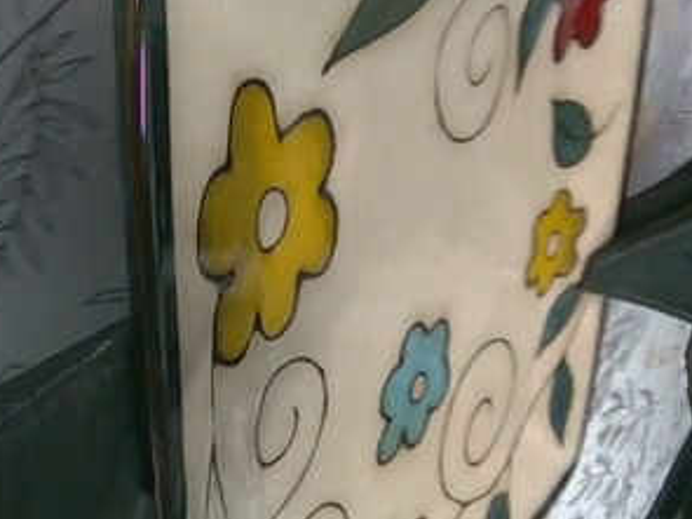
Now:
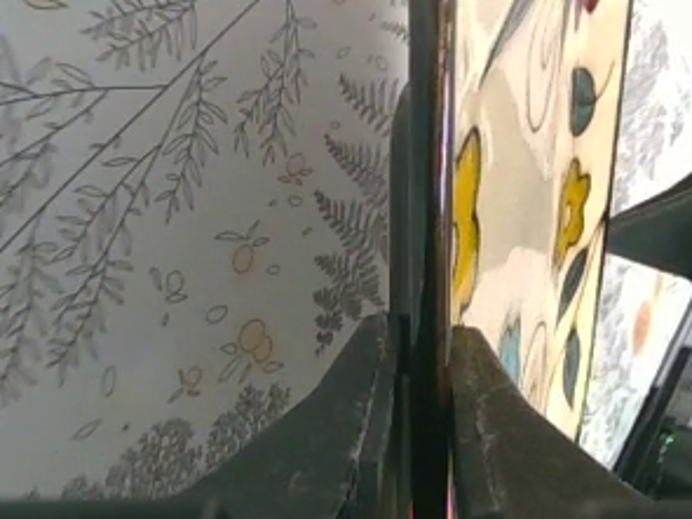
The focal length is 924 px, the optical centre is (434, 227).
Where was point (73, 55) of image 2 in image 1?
out of view
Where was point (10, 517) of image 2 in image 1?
on the gripper
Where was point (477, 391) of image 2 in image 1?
on the gripper
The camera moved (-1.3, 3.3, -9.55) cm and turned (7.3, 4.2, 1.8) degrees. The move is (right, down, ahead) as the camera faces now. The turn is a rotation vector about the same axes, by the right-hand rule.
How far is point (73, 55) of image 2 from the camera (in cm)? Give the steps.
In image 1: out of view, so can't triangulate
Depth ≈ 20.3 cm
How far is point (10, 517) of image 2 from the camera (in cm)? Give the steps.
In image 1: it moves with the camera, so can't triangulate
Depth ≈ 3.4 cm
